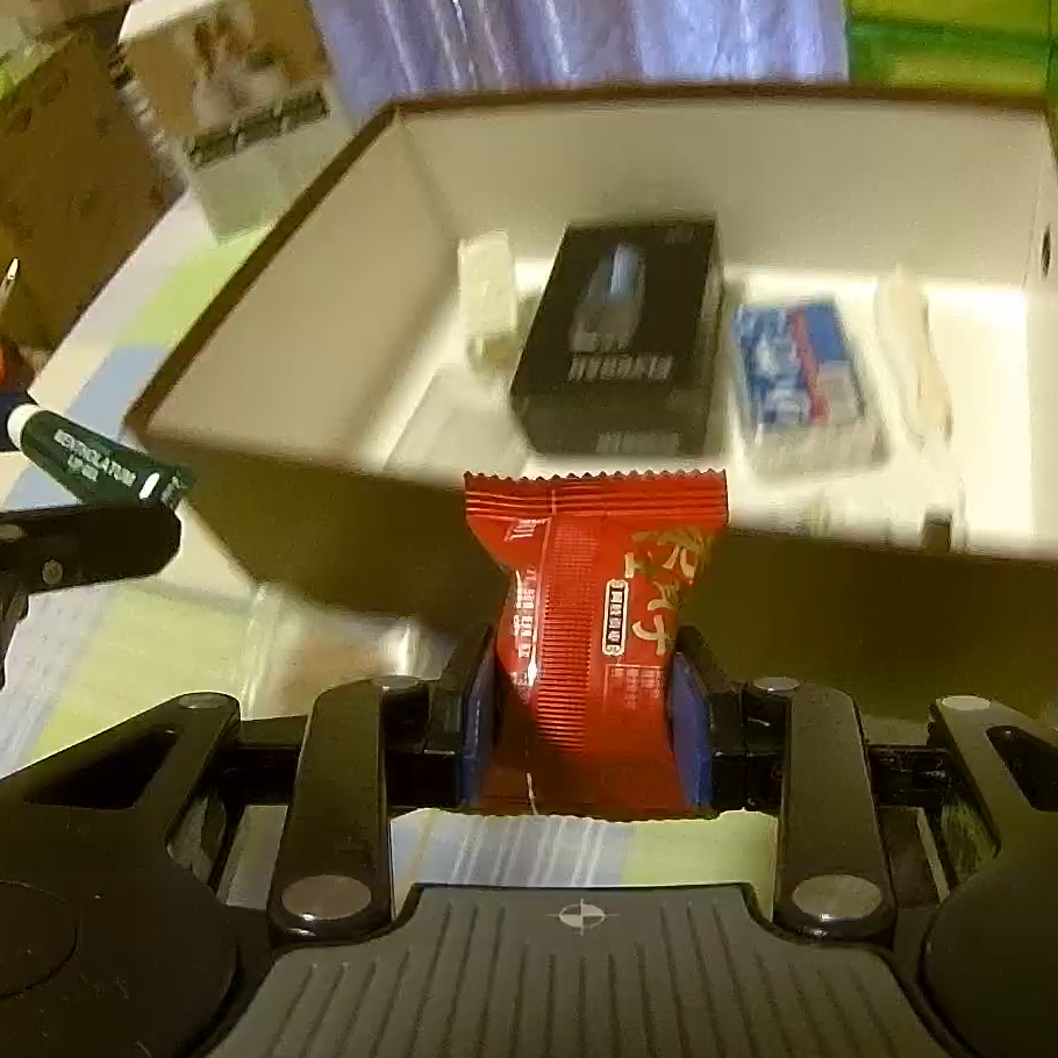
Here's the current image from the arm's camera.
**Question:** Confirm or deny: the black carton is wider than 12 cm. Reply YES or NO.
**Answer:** NO.

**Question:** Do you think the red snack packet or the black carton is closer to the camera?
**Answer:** The red snack packet.

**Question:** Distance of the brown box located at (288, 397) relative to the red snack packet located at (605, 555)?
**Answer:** 29.5 cm.

